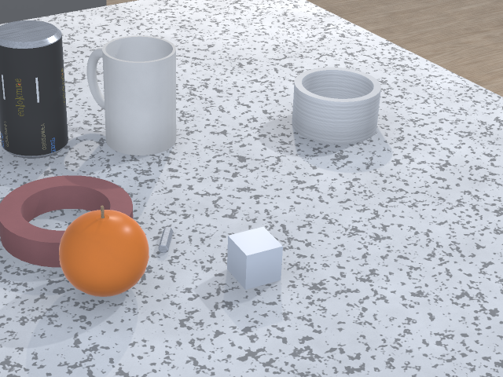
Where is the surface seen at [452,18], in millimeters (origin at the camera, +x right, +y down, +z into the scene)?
(656, -556, 3277)

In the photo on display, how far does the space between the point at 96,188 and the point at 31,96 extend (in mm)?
126

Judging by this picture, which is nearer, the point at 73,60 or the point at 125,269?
the point at 125,269

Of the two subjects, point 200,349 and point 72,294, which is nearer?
point 200,349

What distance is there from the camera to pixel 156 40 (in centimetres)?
101.2

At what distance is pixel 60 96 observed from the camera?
0.975 metres

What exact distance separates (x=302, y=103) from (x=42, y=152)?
0.268 meters

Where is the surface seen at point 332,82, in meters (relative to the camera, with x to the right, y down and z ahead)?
(0.088, -0.116, 1.095)

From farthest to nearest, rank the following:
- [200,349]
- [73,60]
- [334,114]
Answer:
[73,60] → [334,114] → [200,349]

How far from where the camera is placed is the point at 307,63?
1228 millimetres

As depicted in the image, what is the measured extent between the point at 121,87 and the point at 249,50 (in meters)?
0.323

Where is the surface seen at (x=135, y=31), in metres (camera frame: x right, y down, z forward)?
(-0.151, -0.205, 1.303)

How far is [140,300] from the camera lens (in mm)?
789

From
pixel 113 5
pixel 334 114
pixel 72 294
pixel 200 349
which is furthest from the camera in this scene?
pixel 113 5

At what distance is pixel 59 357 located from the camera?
2.378ft

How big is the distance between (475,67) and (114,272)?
2.320 meters

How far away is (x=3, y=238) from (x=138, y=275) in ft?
0.460

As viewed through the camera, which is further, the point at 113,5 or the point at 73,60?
the point at 113,5

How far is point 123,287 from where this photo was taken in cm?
77.2

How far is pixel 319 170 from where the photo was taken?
98.8 centimetres

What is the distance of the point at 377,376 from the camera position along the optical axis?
71.9 cm

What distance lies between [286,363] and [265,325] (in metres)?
0.047

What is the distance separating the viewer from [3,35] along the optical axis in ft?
3.085
